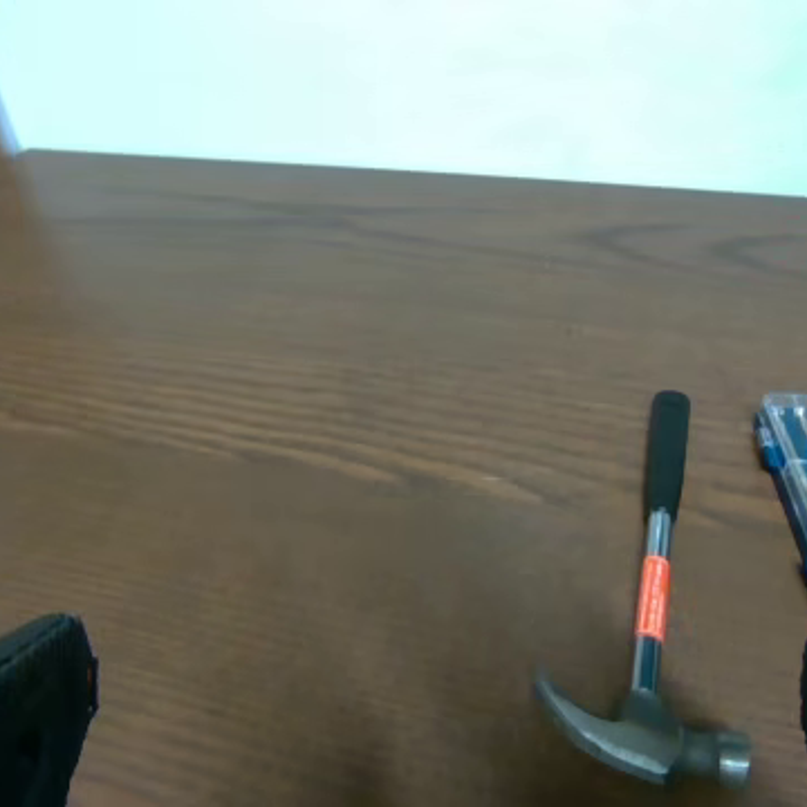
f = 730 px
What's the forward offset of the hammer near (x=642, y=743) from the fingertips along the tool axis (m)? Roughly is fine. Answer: 0.08 metres
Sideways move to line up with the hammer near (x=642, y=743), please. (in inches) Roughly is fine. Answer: 2 inches to the right
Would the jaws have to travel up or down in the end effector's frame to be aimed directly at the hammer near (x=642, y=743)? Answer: down
